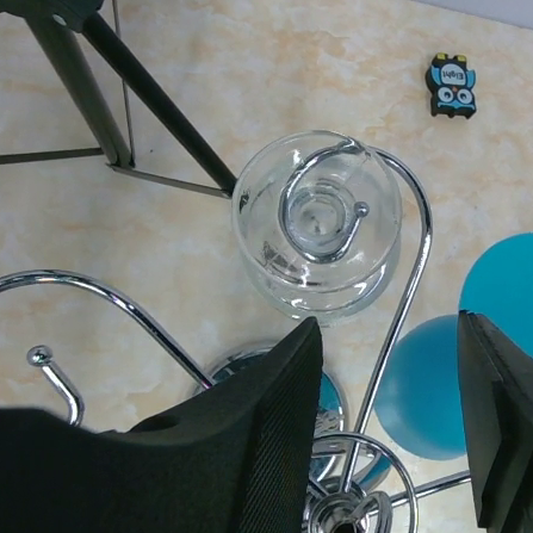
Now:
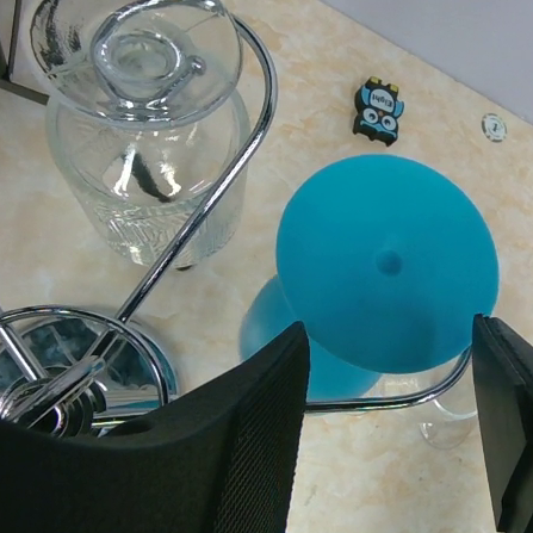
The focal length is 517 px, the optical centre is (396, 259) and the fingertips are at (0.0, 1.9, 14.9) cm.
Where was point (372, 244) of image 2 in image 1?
out of view
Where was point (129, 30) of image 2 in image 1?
[301, 190]
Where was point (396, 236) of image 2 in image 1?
out of view
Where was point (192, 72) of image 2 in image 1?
[360, 216]
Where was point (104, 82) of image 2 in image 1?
[296, 245]
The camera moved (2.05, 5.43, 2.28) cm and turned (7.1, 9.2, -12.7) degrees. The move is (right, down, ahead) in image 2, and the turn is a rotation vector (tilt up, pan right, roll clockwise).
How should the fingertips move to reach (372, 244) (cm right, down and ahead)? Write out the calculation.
In image 1: out of view, so can't triangulate
Depth by eye ≈ 16.3 cm
Right of the camera = (x − centre x) × depth ÷ focal length = (372 − 396) × 16.3 ÷ 517 = -0.8 cm
Down from the camera = (y − centre y) × depth ÷ focal length = (244 − 259) × 16.3 ÷ 517 = -0.5 cm
From the fingertips = (right, down, depth) − fingertips = (-0.8, -0.5, 16.3) − (0.0, 1.9, 14.9) = (-0.8, -2.4, 1.4) cm
If I closed now, would that point be between the fingertips? no
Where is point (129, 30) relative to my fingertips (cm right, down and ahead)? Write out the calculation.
In image 1: (301, 190)
Lens distortion: small
Corrected for the turn = (301, 190) rotated by (-7.1, -9.2, 12.7) degrees = (225, 223)
Shift in y = 223 − 30 = 193 px
Pixels from centre = 223 − 259 = -36 px
Depth = (focal length × move down − pixels from centre × move ahead) ÷ shift = (517 × 5.43 − (-36) × 2.28) ÷ 193 = (2807.31 − (-82.08)) ÷ 193 = 2889.39 ÷ 193 = 15.0 cm
Right of the camera = (x − centre x) × depth ÷ focal length = (129 − 396) × 15.0 ÷ 517 = -7.7 cm
Down from the camera = (y − centre y) × depth ÷ focal length = (30 − 259) × 15.0 ÷ 517 = -6.6 cm
From the fingertips = (right, down, depth) − fingertips = (-7.7, -6.6, 15.0) − (0.0, 1.9, 14.9) = (-7.7, -8.5, 0.1) cm
If I closed now, would that point be between the fingertips? no
